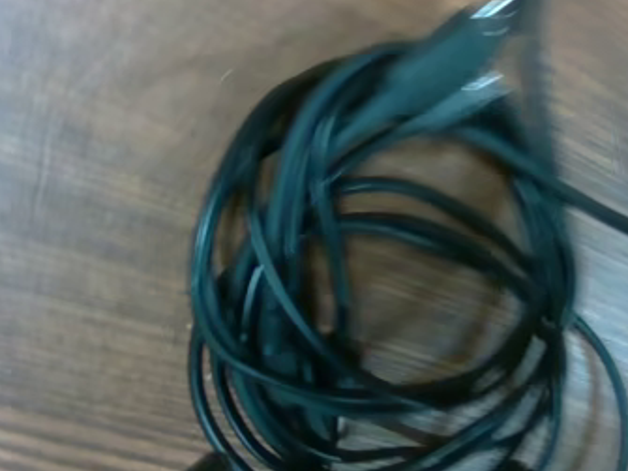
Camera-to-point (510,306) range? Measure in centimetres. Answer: Depth: 18.4 cm.
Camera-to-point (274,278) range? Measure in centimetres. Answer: Depth: 14.8 cm.
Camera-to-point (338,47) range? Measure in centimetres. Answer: Depth: 15.7 cm.
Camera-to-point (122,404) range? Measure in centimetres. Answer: Depth: 15.9 cm.
